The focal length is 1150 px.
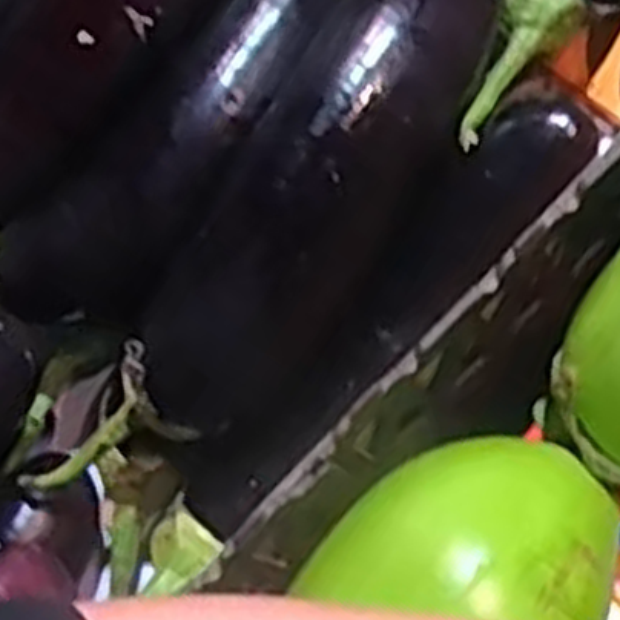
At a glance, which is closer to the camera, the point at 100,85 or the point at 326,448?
the point at 326,448

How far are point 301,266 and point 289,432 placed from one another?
2.91 inches

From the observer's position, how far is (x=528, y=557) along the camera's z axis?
0.381 metres

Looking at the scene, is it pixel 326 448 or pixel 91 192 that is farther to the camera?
pixel 91 192

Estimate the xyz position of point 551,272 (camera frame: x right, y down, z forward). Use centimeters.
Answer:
(9.2, -1.4, 43.0)

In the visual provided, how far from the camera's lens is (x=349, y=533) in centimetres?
40.3

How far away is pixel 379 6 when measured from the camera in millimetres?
438

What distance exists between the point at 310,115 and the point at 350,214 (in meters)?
0.039

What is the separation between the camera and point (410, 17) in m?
0.429

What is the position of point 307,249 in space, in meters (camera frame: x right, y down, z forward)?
(-0.001, -0.022, 0.421)

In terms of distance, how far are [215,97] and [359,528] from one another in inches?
7.10

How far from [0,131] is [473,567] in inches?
10.66

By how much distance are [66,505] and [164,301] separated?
120 mm

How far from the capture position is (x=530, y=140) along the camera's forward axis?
0.430m

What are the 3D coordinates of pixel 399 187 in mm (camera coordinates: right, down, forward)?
(34, -46, 427)

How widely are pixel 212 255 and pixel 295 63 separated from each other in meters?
0.084

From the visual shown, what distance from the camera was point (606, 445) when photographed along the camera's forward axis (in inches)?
15.61

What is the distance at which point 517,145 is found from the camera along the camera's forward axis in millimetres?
431

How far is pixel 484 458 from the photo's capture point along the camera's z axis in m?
0.402

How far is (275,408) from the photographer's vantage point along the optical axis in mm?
453
